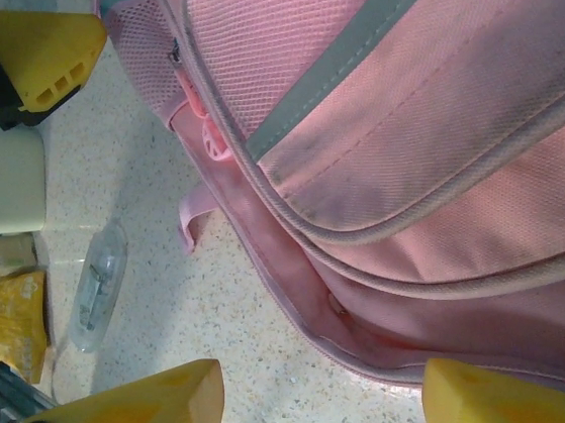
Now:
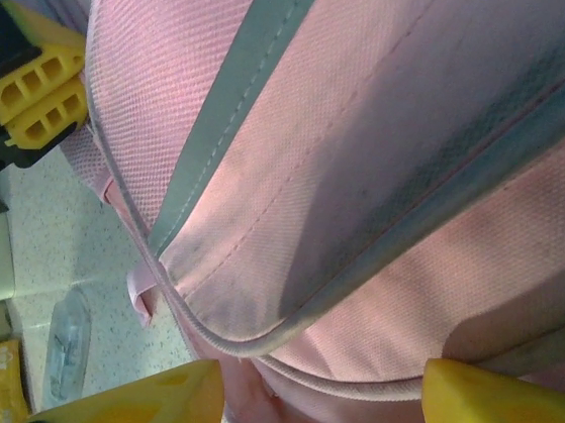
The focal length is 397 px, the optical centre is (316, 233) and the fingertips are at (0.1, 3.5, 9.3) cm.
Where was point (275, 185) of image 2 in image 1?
[419, 77]
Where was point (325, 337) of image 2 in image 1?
[424, 237]
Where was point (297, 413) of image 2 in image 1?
[367, 325]
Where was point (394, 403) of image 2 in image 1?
[485, 299]
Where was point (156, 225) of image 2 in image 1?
[262, 126]
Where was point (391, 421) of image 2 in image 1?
[476, 321]
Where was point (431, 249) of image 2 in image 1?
out of view
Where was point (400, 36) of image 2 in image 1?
out of view
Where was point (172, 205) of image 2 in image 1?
[291, 102]
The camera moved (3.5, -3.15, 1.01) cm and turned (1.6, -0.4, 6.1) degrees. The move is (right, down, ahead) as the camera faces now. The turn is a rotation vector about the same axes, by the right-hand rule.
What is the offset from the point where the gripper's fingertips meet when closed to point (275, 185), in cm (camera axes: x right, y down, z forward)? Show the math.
Same point in image 1: (419, 77)
Lens distortion: small
With the camera's turn undone = (419, 77) rotated by (-1.6, 0.4, -6.1) degrees = (404, 79)
Disparity in x = 404 - 275 = 129 px
Pixels from centre = 404 - 316 = 88 px
Depth = (focal length * move right - pixels from centre * move ahead) / disparity = (397 * 3.5 - 88 * 1.01) / 129 = (1389.5 - 88.88) / 129 = 1300.62 / 129 = 10.1 cm
Right of the camera = (x - centre x) * depth / focal length = (275 - 316) * 10.1 / 397 = -1.0 cm
Down from the camera = (y - centre y) * depth / focal length = (185 - 233) * 10.1 / 397 = -1.2 cm
Offset = (right, down, depth) - fingertips = (-1.0, -1.2, 10.1) - (0.1, 3.5, 9.3) = (-1.1, -4.7, 0.8) cm
Would the fingertips close on that exact spot? no
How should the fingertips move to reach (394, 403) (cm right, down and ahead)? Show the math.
Same point in image 1: (485, 299)
Lens distortion: small
With the camera's turn undone = (485, 299) rotated by (-1.6, 0.4, -6.1) degrees = (496, 292)
Disparity in y = 292 - 403 = -111 px
Pixels from centre = 292 - 233 = 59 px
Depth = (focal length * move down - pixels from centre * move ahead) / disparity = (397 * (-3.15) - 59 * 1.01) / (-111) = (-1250.55 - 59.59) / (-111) = -1310.14 / (-111) = 11.8 cm
Right of the camera = (x - centre x) * depth / focal length = (394 - 316) * 11.8 / 397 = 2.3 cm
Down from the camera = (y - centre y) * depth / focal length = (403 - 233) * 11.8 / 397 = 5.1 cm
Offset = (right, down, depth) - fingertips = (2.3, 5.1, 11.8) - (0.1, 3.5, 9.3) = (2.2, 1.6, 2.5) cm
Would the fingertips close on that exact spot? no
